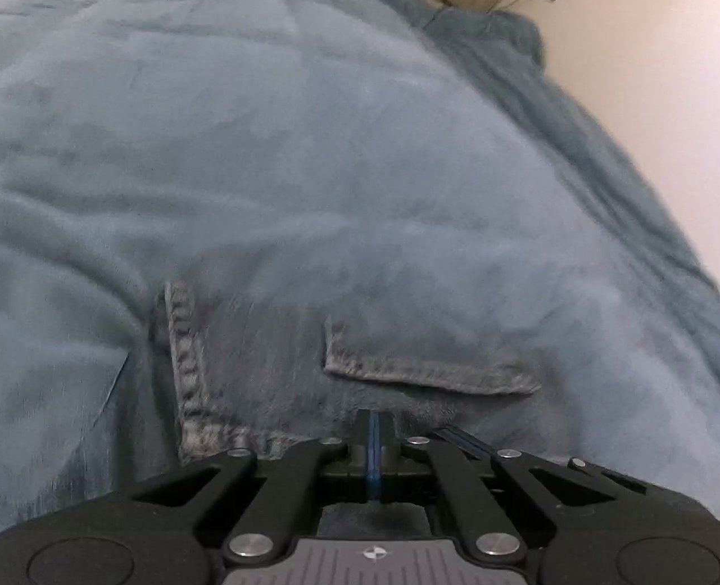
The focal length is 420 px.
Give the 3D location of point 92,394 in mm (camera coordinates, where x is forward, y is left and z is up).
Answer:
(143, 111, -39)

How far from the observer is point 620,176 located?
82.0 cm

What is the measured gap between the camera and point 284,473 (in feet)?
0.277

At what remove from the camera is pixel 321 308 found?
0.717 ft

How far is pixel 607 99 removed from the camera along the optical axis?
1.033 metres

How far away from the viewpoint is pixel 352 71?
0.437 meters

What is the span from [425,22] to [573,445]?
4.834 ft

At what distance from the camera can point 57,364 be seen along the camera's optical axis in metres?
0.144

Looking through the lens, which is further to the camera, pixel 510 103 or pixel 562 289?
pixel 510 103

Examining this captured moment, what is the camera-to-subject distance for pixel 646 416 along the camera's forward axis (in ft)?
0.833

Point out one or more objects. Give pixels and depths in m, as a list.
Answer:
- blue-blanketed bed (319,130): 0.334 m
- denim garment (263,349): 0.177 m

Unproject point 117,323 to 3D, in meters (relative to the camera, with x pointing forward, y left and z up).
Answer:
(0.168, 0.110, -0.012)

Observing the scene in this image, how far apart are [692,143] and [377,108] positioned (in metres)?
0.963

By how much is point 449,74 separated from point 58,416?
0.609 metres

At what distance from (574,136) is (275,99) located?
836mm

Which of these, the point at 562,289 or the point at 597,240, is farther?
the point at 597,240

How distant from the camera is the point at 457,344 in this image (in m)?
0.239

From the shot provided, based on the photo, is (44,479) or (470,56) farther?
(470,56)
